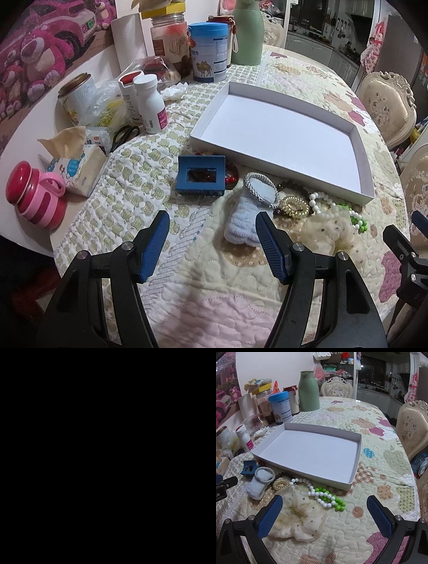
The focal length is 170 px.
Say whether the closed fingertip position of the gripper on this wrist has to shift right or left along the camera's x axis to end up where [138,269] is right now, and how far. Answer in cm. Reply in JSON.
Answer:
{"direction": "left", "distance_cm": 3.4}

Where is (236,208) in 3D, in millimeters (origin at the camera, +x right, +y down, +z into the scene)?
(29, 38, 186)

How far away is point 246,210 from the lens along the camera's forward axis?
179 millimetres

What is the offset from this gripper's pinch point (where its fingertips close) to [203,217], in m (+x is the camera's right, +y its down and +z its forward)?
(-0.011, 0.020, 0.084)

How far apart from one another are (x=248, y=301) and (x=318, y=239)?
11.4cm

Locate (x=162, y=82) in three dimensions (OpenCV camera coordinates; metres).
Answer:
(-0.121, -0.231, 0.352)

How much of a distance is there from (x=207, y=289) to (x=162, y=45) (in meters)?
0.541

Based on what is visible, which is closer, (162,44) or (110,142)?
(110,142)

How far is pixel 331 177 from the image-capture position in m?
0.239

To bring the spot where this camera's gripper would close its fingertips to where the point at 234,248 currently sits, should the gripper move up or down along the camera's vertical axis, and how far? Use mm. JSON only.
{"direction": "down", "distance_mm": 56}

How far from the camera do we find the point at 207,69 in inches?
14.77

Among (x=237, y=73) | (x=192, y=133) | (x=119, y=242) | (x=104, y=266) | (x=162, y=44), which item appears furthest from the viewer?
(x=237, y=73)

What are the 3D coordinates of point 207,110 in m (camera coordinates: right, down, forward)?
(-0.007, -0.121, 0.291)

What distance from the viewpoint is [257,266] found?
17.7cm

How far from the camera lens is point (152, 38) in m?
0.321

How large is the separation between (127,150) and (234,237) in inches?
8.60

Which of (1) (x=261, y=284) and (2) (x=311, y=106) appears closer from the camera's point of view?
(1) (x=261, y=284)

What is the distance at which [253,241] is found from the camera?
16.8 centimetres

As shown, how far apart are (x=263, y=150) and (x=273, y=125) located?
7.5 centimetres

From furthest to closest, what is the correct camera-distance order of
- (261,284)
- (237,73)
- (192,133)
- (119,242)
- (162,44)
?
(237,73)
(162,44)
(192,133)
(119,242)
(261,284)

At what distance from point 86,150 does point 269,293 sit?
35.6 cm

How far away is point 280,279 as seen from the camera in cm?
6.3

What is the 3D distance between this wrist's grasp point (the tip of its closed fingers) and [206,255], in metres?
0.085

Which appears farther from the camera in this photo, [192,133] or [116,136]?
[116,136]

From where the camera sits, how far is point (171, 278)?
6.71 inches

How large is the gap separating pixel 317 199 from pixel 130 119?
1.257 feet

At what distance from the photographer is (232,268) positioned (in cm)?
17.7
